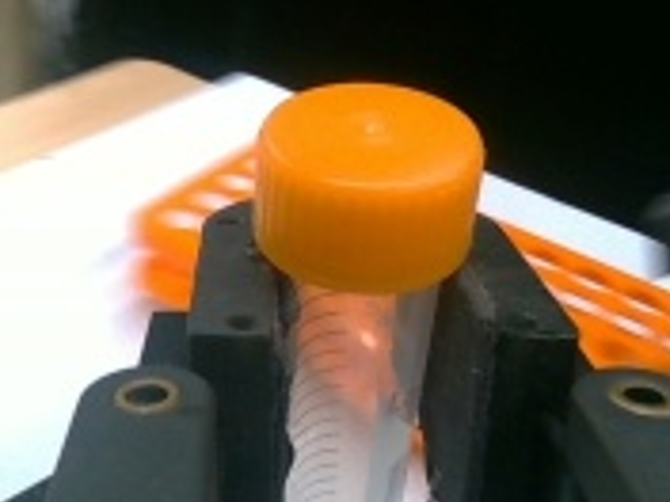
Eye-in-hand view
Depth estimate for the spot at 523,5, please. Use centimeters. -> 110.1
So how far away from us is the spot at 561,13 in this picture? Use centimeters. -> 107.0
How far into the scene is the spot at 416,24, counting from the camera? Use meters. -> 1.212
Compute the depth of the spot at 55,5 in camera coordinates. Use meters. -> 1.777
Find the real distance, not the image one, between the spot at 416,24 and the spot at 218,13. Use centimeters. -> 40.5
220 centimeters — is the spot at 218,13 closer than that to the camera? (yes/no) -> Yes
